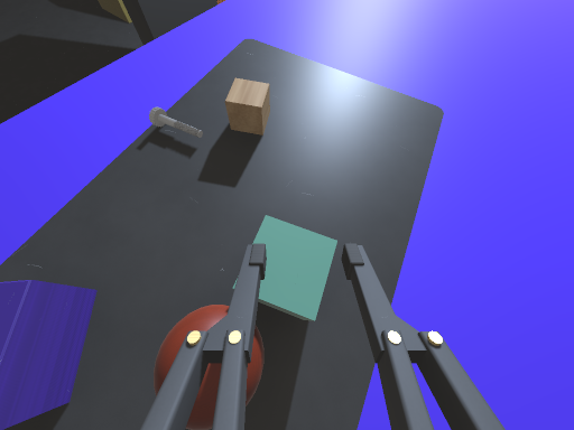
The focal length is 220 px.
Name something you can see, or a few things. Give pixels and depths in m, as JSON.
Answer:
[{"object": "block", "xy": [248, 105], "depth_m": 0.218}, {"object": "bolt", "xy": [161, 119], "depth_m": 0.236}, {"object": "cube", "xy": [294, 268], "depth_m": 0.139}]

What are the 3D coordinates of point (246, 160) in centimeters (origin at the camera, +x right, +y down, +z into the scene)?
(-4.3, -5.7, 23.5)

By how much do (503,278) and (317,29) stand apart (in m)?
0.40

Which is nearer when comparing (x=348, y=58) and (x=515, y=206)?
(x=515, y=206)

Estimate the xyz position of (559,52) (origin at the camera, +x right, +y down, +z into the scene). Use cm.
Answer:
(44.0, -26.3, 36.0)

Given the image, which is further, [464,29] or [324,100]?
[464,29]

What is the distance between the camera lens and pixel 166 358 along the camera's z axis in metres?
0.11

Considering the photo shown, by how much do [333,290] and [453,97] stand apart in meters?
0.31

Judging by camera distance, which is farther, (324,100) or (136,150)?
(324,100)

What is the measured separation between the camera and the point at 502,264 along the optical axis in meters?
0.20

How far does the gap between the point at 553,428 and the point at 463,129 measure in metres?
0.28

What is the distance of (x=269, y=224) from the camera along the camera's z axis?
0.494 ft

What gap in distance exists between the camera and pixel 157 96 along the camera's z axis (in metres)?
0.27

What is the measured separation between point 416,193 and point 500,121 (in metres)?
0.18

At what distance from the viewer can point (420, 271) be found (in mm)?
196

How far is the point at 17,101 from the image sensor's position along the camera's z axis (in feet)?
4.16

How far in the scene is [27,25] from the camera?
156.7 centimetres

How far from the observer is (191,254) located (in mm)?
191
